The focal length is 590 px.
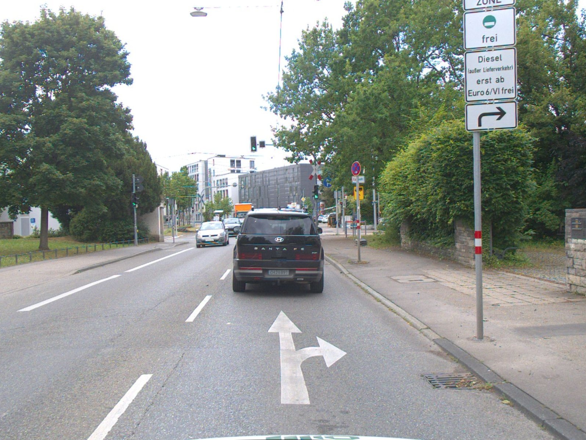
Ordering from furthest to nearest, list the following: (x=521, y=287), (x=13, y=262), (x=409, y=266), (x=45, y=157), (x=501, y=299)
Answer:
1. (x=45, y=157)
2. (x=13, y=262)
3. (x=409, y=266)
4. (x=521, y=287)
5. (x=501, y=299)

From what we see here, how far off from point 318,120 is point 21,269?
54.5 ft

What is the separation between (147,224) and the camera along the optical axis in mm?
44768

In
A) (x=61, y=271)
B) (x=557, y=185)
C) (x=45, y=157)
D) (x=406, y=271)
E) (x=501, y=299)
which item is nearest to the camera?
(x=501, y=299)

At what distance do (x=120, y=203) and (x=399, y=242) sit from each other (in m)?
22.2

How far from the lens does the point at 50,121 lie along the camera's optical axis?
1079 inches

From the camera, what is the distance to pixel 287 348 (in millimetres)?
7077

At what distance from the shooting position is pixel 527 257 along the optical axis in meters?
16.4

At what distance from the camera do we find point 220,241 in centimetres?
3486

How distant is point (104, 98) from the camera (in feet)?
93.1

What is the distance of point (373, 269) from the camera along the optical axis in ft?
54.2

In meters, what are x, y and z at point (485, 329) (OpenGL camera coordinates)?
(2.47, -1.34, -7.64)

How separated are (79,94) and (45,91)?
20.6 feet

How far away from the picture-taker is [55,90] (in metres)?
27.1

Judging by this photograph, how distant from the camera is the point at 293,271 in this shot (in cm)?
1118

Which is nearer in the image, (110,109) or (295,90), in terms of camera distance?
(110,109)

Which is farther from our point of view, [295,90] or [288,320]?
[295,90]

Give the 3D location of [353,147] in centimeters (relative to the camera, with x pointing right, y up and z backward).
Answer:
(313, 358, -3064)

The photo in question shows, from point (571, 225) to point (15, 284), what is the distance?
13.9 m

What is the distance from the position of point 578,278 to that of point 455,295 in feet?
6.92

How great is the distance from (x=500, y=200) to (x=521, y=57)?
905cm

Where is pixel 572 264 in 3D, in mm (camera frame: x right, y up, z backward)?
(5008, -754, -10713)
